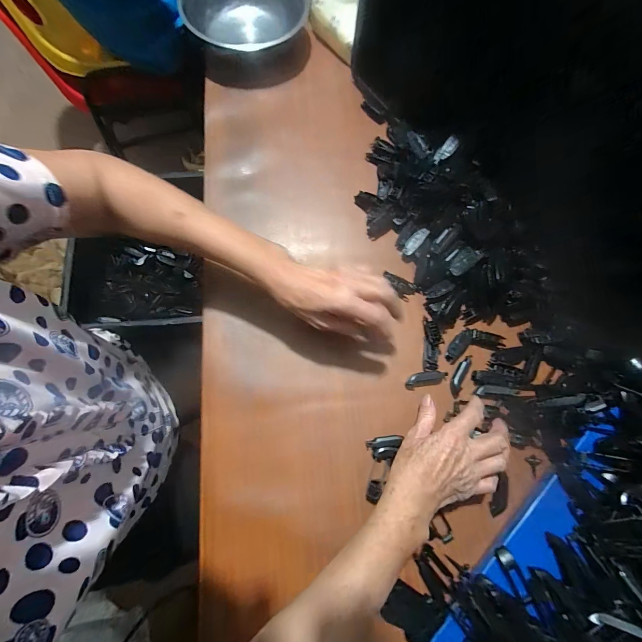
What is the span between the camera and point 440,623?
322 mm

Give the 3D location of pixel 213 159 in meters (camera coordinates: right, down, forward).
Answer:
(-0.172, -0.259, 0.474)

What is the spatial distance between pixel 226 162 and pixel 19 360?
1.253 ft

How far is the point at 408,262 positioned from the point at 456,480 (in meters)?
0.283

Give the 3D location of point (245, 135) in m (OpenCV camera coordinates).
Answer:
(-0.126, -0.309, 0.490)

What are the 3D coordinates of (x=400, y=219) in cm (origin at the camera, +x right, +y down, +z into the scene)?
(11.9, -15.1, 43.6)

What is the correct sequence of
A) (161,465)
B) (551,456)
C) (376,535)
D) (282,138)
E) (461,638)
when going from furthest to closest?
(282,138)
(161,465)
(551,456)
(461,638)
(376,535)

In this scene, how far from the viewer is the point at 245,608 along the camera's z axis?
331mm

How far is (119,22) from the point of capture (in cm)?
67.3

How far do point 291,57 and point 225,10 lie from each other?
5.17 inches

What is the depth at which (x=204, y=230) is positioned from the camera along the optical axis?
308 millimetres

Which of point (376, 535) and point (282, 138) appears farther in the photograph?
point (282, 138)

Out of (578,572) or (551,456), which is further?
(551,456)

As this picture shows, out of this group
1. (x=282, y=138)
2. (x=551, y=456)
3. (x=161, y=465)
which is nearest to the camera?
(x=551, y=456)

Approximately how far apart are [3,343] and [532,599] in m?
0.554

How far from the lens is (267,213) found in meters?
0.451

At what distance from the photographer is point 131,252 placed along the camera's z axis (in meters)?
0.848

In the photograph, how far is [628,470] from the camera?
13.17 inches

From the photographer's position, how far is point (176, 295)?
800 mm

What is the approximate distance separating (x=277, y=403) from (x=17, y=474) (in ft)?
0.781

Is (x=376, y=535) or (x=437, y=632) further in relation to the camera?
(x=437, y=632)

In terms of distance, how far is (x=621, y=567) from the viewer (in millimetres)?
310

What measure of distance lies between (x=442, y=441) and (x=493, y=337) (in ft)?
0.577
